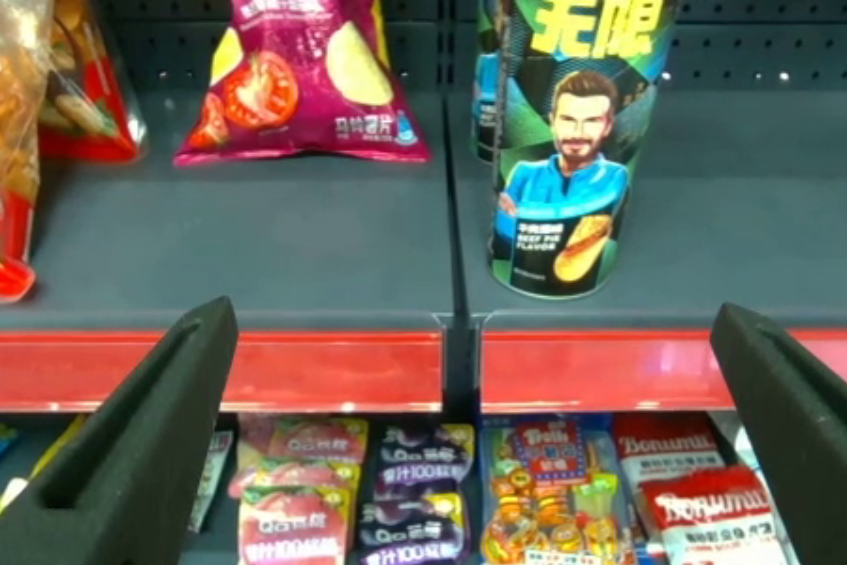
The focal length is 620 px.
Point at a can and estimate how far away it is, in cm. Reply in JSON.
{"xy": [580, 46], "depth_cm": 22.5}
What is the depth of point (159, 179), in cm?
39.6
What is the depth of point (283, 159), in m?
0.411
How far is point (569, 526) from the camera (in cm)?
63.1
